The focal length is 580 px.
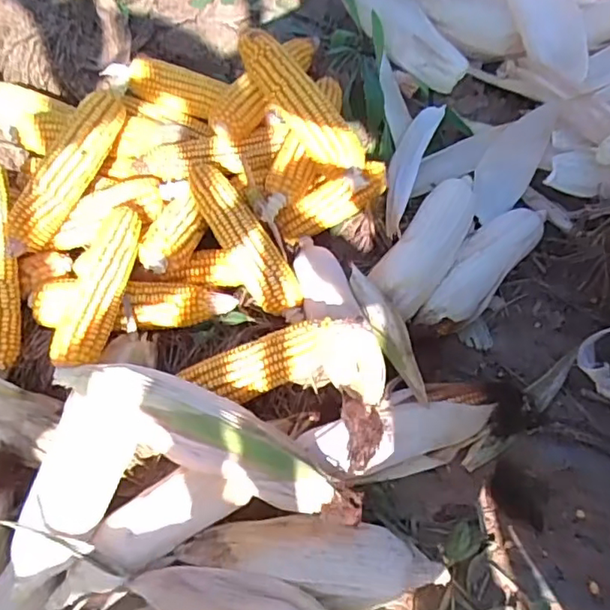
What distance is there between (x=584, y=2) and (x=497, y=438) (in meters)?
0.501

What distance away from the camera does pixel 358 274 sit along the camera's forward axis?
0.585 m

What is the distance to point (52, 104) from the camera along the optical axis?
0.686 meters

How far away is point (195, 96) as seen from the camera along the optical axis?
2.143 feet

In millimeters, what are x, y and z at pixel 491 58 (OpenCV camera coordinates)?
(222, -295, 664)

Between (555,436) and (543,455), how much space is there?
0.023 meters

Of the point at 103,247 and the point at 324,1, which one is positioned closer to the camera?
the point at 103,247

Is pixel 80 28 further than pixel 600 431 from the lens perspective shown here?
Yes

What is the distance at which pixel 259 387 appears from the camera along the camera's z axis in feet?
1.746

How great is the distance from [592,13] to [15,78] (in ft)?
2.363

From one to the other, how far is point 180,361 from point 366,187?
0.846 ft

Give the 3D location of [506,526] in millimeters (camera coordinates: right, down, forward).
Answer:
(188, 204, 545)

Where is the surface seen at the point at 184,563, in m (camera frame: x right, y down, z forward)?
(-0.098, 0.210, 0.492)

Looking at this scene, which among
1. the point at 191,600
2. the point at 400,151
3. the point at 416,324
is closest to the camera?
the point at 191,600

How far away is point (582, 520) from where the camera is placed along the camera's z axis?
1.801 feet

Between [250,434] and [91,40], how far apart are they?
0.550 m

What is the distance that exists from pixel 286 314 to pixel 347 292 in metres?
0.066

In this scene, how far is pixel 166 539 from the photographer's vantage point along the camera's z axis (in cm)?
49.8

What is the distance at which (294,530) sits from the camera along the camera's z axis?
20.20 inches

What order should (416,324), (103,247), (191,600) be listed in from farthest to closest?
1. (416,324)
2. (103,247)
3. (191,600)

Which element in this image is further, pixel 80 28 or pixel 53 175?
pixel 80 28

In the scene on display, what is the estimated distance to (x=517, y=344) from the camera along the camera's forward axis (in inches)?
24.30

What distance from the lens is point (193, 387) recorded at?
0.509 metres
